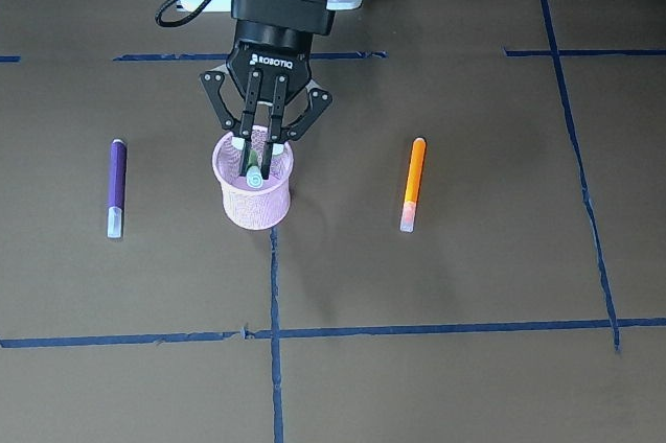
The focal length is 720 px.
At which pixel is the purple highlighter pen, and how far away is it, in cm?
(117, 175), 90.2 cm
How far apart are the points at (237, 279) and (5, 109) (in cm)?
39.0
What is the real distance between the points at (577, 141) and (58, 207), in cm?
67.5
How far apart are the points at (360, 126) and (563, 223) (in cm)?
28.9
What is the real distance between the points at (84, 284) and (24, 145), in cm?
21.2
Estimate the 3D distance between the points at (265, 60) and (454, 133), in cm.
35.1
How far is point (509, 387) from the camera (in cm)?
82.0
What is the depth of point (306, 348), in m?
0.827
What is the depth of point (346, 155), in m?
0.936
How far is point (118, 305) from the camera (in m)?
0.842
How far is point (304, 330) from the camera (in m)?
0.836
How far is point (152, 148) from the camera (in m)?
0.930
